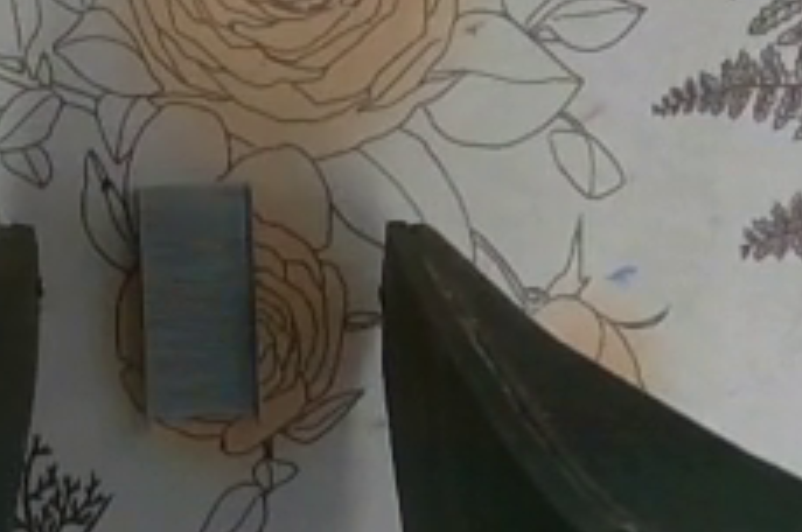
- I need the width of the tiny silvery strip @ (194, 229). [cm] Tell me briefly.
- A grasp on the tiny silvery strip @ (194, 229) requires a jaw opening of about 1.2 cm.
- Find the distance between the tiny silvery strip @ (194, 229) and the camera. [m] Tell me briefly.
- The tiny silvery strip @ (194, 229) is at a depth of 0.154 m.
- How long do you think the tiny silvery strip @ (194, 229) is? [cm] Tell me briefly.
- The estimate for the length of the tiny silvery strip @ (194, 229) is 2.6 cm.
